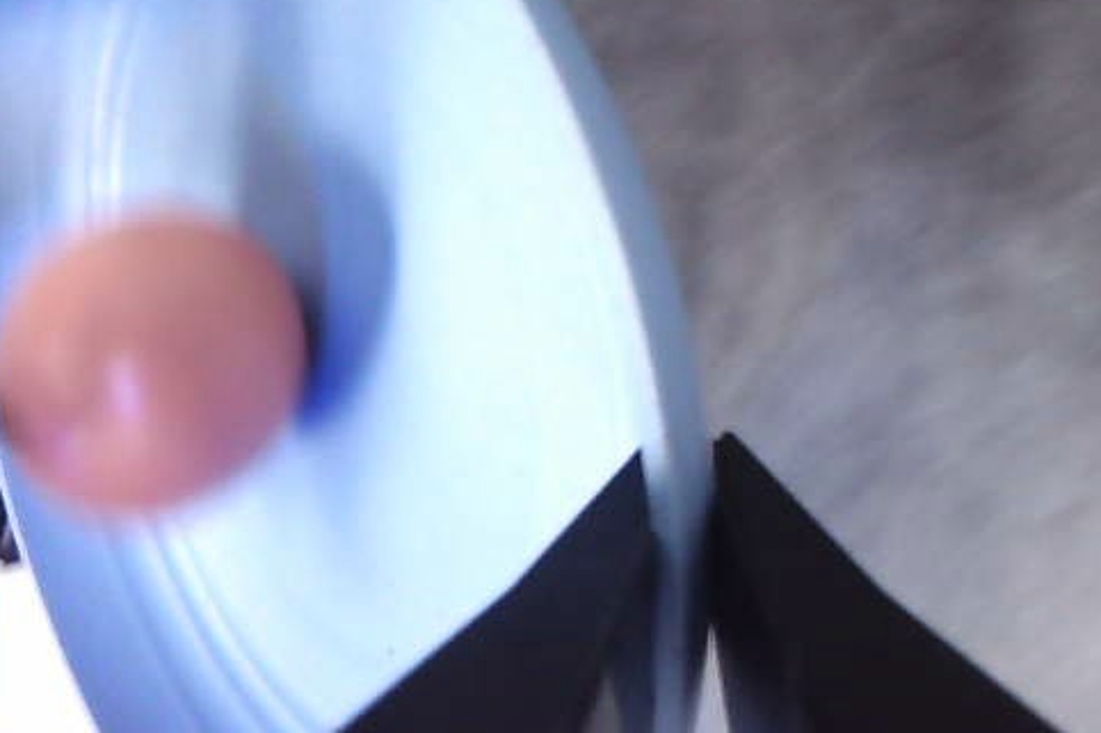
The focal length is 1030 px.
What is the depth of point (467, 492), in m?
0.15
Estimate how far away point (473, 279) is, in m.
0.15
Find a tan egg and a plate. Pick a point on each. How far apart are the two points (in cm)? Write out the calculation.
Tan egg: at (149, 352), depth ~ 16.6 cm
Plate: at (245, 3), depth ~ 17.2 cm
Difference across the image ~ 5.9 cm
Depth difference = 17.2 - 16.6 = 0.6 cm
Total distance = sqrt(difference across the image**2 + depth difference**2) = sqrt(5.9**2 + 0.6**2) = 5.9 cm
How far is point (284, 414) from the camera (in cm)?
17.8
